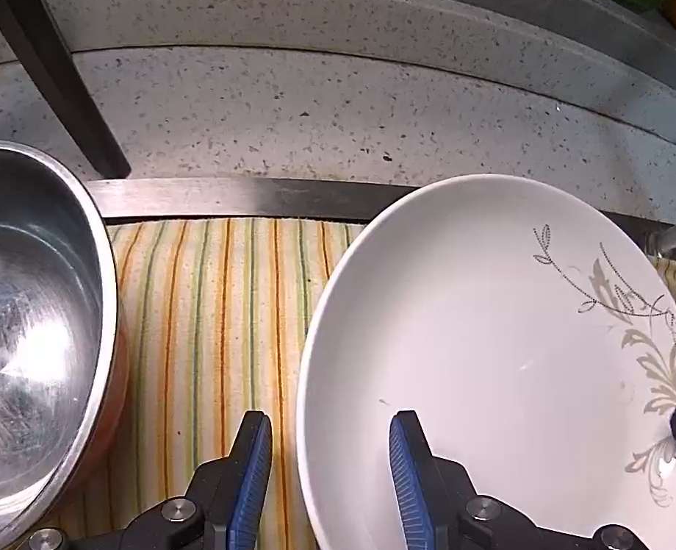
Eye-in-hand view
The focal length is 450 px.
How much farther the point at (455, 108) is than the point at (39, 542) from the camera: 19.5 cm.
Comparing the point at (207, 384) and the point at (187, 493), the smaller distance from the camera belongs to the point at (187, 493).
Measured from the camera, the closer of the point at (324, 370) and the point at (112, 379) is the point at (112, 379).
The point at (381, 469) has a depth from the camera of 12.9 cm.
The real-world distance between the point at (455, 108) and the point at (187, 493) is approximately 24.7 cm.
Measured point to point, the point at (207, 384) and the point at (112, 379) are 5.5 cm apart.
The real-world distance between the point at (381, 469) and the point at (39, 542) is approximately 10.0 cm.
